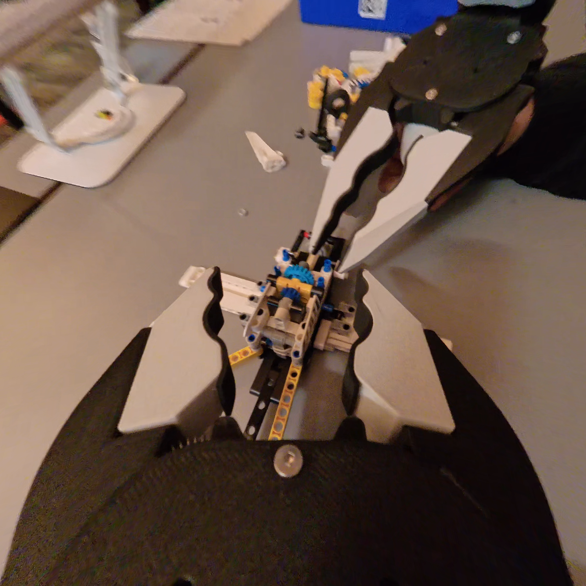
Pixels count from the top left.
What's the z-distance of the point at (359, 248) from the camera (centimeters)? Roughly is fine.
16

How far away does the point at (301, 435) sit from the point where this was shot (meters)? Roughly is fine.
0.18

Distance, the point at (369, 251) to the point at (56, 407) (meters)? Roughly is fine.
0.28

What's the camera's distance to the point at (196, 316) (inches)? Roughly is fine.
4

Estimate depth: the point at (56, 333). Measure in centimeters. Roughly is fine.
23

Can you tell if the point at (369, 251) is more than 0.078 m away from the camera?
yes

